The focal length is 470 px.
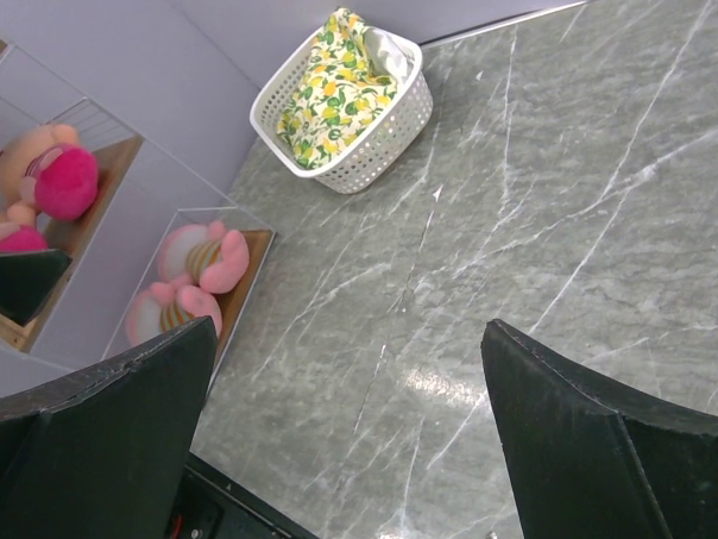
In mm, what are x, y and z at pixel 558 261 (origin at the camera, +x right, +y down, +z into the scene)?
(196, -8, 458)

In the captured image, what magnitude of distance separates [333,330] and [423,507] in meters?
0.239

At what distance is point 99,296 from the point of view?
0.770m

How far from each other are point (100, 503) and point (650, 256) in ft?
1.466

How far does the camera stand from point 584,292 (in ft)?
1.406

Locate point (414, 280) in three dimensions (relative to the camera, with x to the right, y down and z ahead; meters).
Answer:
(0.065, 0.013, 0.553)

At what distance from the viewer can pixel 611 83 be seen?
515 millimetres

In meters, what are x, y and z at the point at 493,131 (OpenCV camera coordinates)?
(0.170, -0.174, 0.587)

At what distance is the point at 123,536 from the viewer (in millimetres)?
95

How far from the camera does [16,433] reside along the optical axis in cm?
6.6

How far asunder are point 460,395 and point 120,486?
1.301 ft

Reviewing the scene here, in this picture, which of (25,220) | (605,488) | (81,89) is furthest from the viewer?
(81,89)

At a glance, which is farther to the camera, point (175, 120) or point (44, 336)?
point (175, 120)

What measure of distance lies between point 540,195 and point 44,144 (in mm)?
588

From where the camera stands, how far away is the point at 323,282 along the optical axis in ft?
2.117

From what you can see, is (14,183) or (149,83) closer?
(14,183)

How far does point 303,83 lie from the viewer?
2.467 ft

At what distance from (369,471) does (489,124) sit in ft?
1.445

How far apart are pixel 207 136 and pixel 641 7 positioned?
2.441ft

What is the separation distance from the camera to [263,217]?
818 millimetres

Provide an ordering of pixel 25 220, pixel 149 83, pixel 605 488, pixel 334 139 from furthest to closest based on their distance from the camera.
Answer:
pixel 149 83
pixel 334 139
pixel 25 220
pixel 605 488

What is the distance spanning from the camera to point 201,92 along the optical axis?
0.923 metres

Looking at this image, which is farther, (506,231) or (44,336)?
(44,336)
